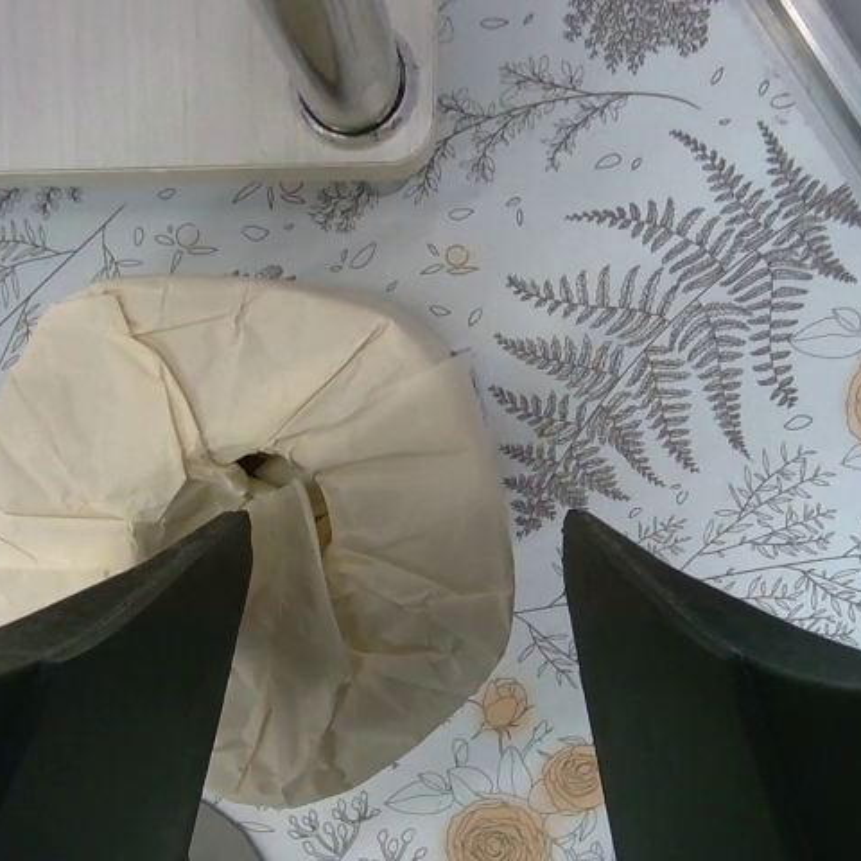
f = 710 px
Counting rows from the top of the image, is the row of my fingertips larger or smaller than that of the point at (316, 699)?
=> smaller
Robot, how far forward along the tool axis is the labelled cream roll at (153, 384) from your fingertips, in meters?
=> 0.031 m
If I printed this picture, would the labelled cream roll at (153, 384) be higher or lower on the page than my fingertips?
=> higher
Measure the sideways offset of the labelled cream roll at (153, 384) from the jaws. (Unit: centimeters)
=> left by 5.8 cm
